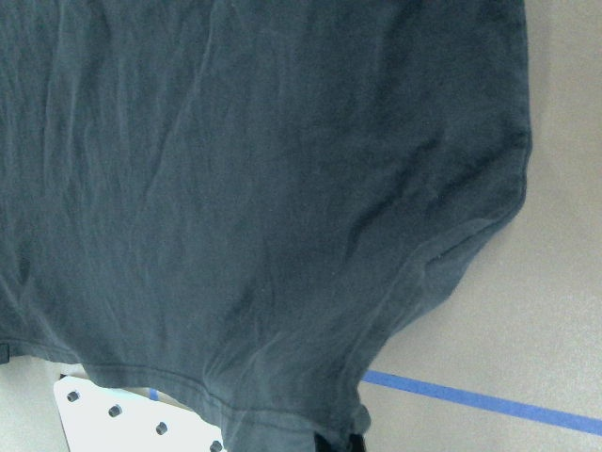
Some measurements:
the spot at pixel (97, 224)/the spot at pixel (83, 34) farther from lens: spot at pixel (97, 224)
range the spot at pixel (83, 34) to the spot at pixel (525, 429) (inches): 15.6
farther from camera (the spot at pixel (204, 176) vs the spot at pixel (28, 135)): spot at pixel (28, 135)
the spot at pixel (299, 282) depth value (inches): 11.5
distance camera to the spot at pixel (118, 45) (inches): 12.1
